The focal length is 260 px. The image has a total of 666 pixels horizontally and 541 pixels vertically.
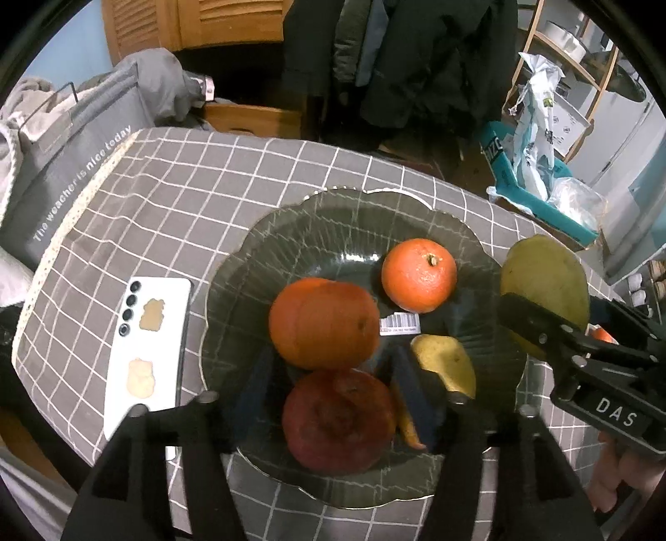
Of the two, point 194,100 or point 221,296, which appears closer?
point 221,296

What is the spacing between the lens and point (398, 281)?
7.33 inches

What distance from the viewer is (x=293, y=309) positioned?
0.519ft

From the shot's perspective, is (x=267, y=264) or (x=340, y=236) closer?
(x=267, y=264)

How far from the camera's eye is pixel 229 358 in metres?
0.169

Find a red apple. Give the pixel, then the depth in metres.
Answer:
(339, 420), 0.115 metres

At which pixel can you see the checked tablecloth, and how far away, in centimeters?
(175,200), 24.0 centimeters

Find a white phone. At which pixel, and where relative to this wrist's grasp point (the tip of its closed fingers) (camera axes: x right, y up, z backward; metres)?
[146,354], offset (-0.153, -0.026, -0.033)

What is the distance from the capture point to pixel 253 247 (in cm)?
20.9

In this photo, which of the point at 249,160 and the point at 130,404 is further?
the point at 249,160

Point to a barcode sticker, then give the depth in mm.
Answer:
(398, 323), 212 mm

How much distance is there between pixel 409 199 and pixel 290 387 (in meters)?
0.190

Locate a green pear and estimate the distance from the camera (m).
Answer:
(545, 283), 0.098 m

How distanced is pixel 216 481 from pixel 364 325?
0.126 metres

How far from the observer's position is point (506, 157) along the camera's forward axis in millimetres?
378

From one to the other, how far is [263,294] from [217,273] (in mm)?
47

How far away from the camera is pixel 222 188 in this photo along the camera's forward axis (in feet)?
0.823

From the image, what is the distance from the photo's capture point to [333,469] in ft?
0.366

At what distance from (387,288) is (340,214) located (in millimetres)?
95

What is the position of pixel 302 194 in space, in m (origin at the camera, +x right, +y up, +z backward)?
(-0.030, 0.090, -0.254)

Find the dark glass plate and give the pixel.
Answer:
(333, 208)

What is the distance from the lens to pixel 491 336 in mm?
184

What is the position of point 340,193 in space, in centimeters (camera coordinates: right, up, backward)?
(0.9, 8.4, -23.6)
